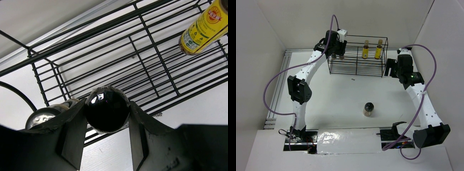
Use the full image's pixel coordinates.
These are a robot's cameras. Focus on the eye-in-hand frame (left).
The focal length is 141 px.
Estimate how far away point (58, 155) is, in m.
0.068
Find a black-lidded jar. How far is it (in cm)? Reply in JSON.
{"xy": [106, 110], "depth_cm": 12.1}
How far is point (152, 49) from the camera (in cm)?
38.7
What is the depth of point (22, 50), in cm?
41.5
